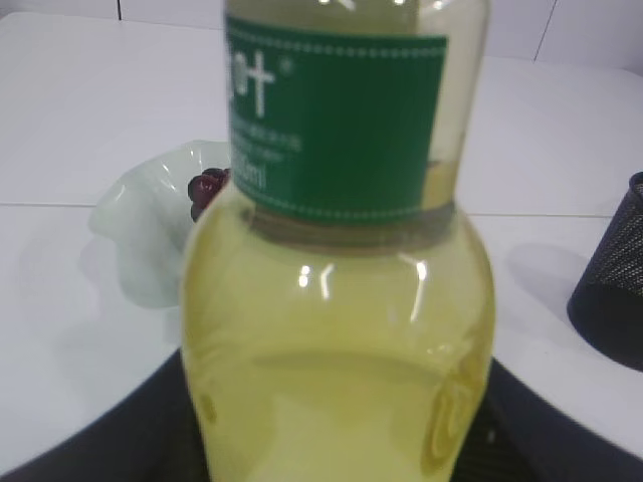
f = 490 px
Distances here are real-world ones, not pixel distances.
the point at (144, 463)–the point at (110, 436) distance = 0.010m
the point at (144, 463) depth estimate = 0.065m
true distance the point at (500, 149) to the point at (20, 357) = 0.522m
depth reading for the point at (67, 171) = 0.425m
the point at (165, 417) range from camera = 0.078m
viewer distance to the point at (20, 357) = 0.263m
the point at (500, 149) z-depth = 0.592m
